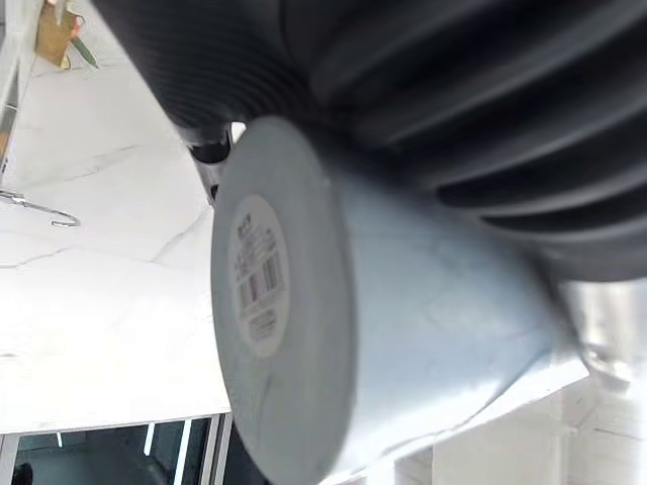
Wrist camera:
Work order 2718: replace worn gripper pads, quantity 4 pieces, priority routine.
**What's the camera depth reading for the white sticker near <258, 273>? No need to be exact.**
7 centimeters.

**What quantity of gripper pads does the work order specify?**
The work order specifies 4 pieces.

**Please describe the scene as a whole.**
A grey, rounded object with a pale barcode label on its flat end fills the centre of the view, next to black ribbed parts of a gripper. Behind it is a white wall with grey veining, with a metal hook at the left. A dark, reflective panel with a light-coloured frame is visible at the lower left.

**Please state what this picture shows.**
The picture shows the underside of a grey, cup-like object held close to the camera beside black ribbed gripper parts, in front of a white marble-patterned wall.

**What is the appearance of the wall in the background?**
The wall is white with faint grey veining, resembling marble.

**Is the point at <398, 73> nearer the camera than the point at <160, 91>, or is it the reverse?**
The point at <398, 73>.

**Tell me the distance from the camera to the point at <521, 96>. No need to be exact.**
5 centimeters.

